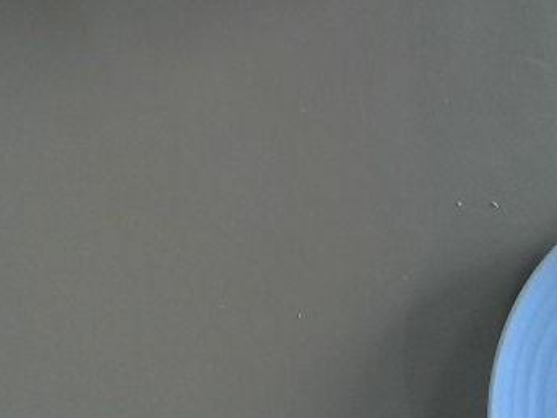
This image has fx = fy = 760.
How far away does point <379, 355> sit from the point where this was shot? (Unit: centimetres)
36.7 centimetres

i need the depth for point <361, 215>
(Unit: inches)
14.6 inches

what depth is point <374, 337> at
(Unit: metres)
0.368 metres

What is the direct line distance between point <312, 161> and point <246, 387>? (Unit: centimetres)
11.2 centimetres

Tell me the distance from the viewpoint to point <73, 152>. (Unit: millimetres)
358 millimetres

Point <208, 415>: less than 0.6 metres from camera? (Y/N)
Y

